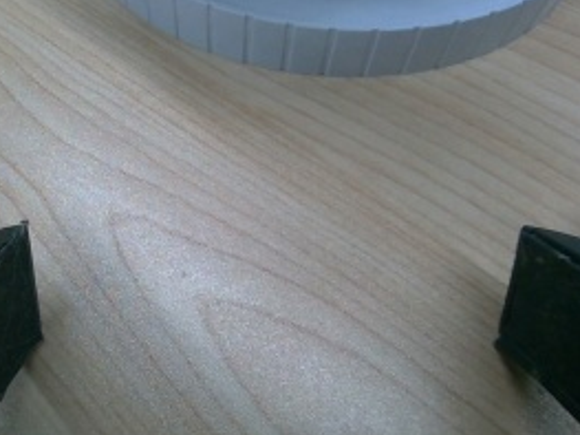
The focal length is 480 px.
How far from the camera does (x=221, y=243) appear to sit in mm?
103

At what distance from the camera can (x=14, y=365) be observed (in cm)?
7.2

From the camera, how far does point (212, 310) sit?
0.315ft

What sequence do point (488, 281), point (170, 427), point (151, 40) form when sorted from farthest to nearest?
point (151, 40), point (488, 281), point (170, 427)

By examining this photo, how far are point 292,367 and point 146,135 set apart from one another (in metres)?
0.063

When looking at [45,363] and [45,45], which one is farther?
[45,45]

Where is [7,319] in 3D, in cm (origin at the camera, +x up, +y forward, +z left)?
(-1.6, 6.8, 4.3)

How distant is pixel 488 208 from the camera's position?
114mm

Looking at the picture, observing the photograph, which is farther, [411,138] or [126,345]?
[411,138]

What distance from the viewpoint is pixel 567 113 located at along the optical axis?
12.9cm

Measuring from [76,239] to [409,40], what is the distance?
9.1 cm

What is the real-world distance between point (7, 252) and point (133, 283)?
31 mm

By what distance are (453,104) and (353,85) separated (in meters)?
0.025

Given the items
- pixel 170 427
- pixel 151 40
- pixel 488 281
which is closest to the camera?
pixel 170 427

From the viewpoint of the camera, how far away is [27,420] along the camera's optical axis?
0.271 feet

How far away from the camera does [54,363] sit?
0.088m

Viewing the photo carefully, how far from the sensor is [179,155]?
11.1 cm

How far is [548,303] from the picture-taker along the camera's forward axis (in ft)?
0.259

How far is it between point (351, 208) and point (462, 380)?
40mm

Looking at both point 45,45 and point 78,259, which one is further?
point 45,45

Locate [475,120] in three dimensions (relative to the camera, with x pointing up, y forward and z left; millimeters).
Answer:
(24, 125, -45)

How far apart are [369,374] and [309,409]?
0.013m

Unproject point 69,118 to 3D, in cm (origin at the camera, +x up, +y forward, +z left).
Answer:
(2.5, 11.3, 5.5)
